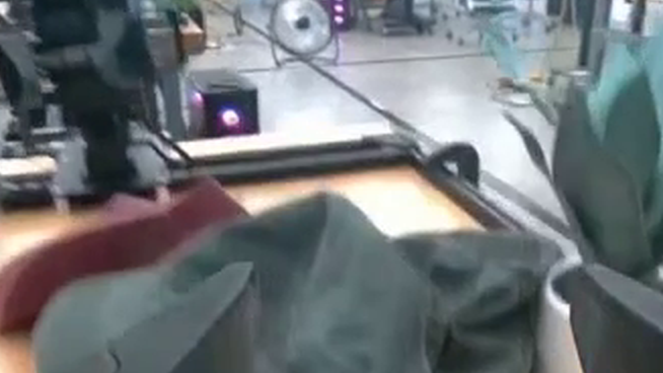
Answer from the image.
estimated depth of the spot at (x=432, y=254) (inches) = 17.9
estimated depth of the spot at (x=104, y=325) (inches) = 16.4
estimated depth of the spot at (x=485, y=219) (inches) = 24.8
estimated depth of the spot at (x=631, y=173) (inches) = 13.7
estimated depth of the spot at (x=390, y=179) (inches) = 29.4
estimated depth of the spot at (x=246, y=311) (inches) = 4.1
